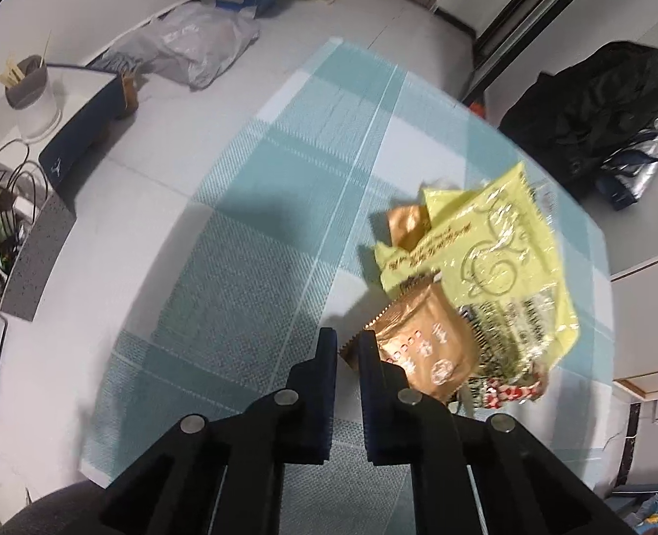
Say the depth of the yellow bag @ [487, 265]. -> 140 mm
What's the distance to the brown wrapper @ [423, 342] from the camera position? -> 128 mm
Has the surface at [329, 395] got more than 50 mm of space between it and the camera? -> yes
Of the surface at [374, 97] and the surface at [352, 426], is the latter farther from the camera? -> no
Estimate depth: the surface at [299, 497]. -> 114 mm
